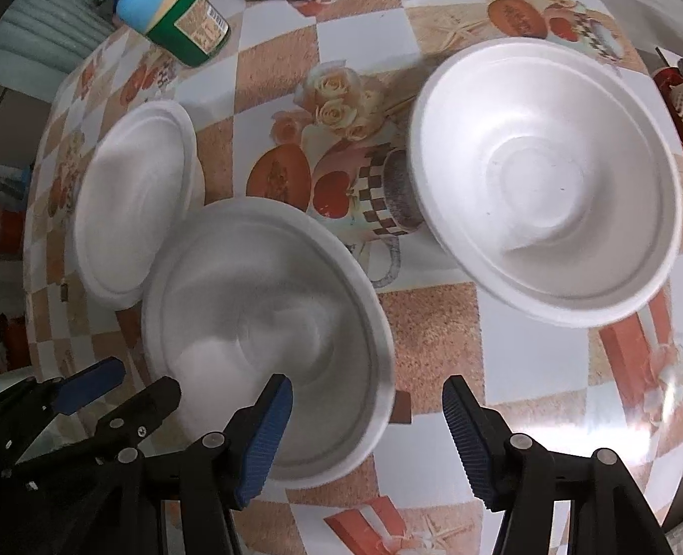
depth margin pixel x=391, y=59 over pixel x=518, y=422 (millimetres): 23
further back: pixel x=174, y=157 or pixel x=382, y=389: pixel x=174, y=157
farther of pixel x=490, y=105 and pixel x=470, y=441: pixel x=490, y=105
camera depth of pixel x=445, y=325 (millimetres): 142
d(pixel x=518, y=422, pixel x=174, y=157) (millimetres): 263
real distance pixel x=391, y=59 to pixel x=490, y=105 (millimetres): 72
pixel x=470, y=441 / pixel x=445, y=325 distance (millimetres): 71
